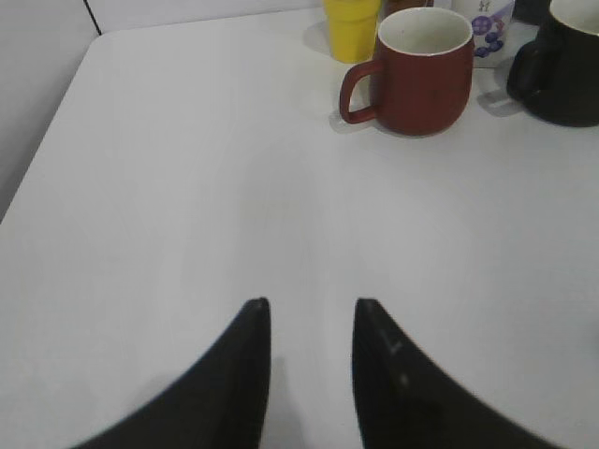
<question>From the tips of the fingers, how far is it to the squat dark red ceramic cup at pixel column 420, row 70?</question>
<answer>0.300m.</answer>
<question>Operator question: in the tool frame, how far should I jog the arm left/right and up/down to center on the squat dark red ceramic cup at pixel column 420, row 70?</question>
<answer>To center the squat dark red ceramic cup at pixel column 420, row 70 on the tool axis, the gripper moves 0.091m to the right and 0.047m up.</answer>
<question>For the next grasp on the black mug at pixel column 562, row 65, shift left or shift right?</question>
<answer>Should be right.</answer>
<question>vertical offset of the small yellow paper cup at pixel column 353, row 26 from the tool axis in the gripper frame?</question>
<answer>The up/down move of the end effector in its own frame that lines it up with the small yellow paper cup at pixel column 353, row 26 is 0.080m up.</answer>
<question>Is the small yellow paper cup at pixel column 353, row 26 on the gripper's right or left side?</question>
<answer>For the small yellow paper cup at pixel column 353, row 26, it's right.</answer>
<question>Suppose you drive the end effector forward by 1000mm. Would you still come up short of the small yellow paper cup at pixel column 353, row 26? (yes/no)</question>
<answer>no</answer>
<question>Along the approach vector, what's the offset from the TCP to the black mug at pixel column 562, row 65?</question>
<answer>Roughly 0.296m.</answer>
